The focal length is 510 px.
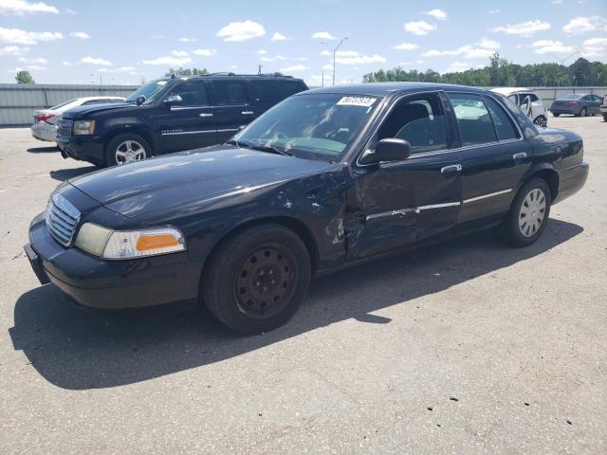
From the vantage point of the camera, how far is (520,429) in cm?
247

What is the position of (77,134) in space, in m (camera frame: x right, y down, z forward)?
(-3.83, -1.58, 8.56)

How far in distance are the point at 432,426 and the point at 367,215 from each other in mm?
1662

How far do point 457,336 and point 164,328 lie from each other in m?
1.99

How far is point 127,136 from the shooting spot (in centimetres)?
877

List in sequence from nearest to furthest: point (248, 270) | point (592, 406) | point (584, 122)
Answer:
point (592, 406) < point (248, 270) < point (584, 122)

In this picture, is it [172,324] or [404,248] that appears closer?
[172,324]

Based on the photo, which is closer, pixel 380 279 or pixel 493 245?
pixel 380 279

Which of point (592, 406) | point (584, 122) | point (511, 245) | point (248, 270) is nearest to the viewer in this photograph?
point (592, 406)

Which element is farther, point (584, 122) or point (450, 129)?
point (584, 122)

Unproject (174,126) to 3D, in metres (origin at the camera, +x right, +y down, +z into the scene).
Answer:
(-2.32, -1.82, 9.11)

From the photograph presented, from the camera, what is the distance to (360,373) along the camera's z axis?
2932 millimetres

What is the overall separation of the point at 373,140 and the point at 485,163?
136 cm

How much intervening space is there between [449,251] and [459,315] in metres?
1.57

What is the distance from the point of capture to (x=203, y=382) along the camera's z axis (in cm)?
284

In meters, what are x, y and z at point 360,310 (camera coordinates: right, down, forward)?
(0.43, 0.62, 3.78)

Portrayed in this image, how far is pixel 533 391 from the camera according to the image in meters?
2.79

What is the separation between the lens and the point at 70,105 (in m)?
13.7

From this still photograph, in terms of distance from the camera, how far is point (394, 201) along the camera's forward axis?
3.90 m

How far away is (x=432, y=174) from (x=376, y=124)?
0.68m

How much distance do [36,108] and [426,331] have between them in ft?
91.4

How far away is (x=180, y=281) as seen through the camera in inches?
117

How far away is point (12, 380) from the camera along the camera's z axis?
2.82 m
